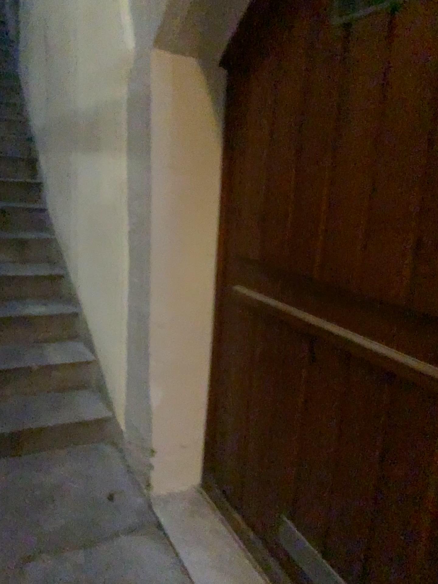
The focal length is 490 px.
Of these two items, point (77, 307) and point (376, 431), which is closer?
point (376, 431)

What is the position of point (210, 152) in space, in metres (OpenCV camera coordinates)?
(-0.03, -0.48, 1.78)

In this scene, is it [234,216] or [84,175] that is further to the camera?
[84,175]

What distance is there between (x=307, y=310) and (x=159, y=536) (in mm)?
1037

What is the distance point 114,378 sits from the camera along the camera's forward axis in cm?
232

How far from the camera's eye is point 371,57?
1125mm

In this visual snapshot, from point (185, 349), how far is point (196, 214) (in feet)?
1.71

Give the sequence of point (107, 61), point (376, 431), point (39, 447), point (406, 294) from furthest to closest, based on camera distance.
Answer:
point (39, 447)
point (107, 61)
point (376, 431)
point (406, 294)

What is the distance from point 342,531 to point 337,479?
135 mm

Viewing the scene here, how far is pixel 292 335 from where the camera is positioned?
4.69ft

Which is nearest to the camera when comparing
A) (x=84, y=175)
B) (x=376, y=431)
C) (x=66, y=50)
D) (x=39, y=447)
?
(x=376, y=431)

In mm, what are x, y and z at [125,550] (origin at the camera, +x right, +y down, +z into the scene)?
(-325, 926, 1707)

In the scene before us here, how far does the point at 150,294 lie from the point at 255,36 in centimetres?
95

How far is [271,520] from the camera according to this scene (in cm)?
157

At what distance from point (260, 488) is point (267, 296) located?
0.64 metres

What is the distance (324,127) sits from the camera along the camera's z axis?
1275 mm

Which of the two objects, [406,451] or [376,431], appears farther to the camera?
[376,431]

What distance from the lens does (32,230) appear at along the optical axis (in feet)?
11.4

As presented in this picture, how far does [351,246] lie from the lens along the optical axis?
121 centimetres

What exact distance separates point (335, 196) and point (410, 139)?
0.82 ft

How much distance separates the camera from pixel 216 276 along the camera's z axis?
185 centimetres

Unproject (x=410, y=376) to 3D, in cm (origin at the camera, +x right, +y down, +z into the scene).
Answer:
(42, 20, 105)

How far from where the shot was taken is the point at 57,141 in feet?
10.2
